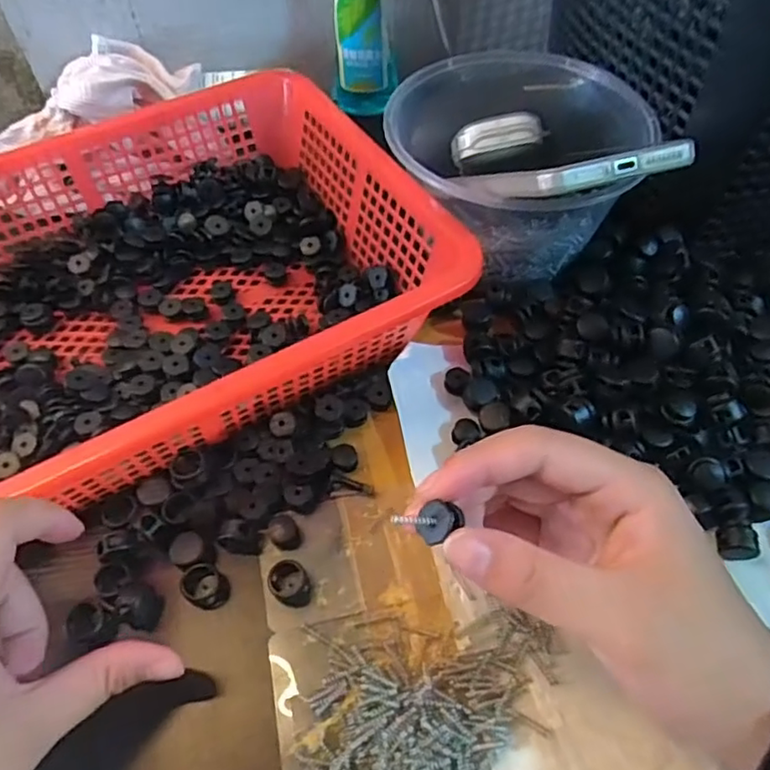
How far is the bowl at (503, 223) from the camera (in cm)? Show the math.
Opposite edges: (409, 75), (559, 272)
Actual span ≈ 14.4 cm
Span in the image = √((559 − 409)² + (272 − 75)²) = 248 px
Focal length ≈ 610 px
Depth = focal length × actual span ÷ span in the image = 610 × 14.4 ÷ 248 = 35.4 cm
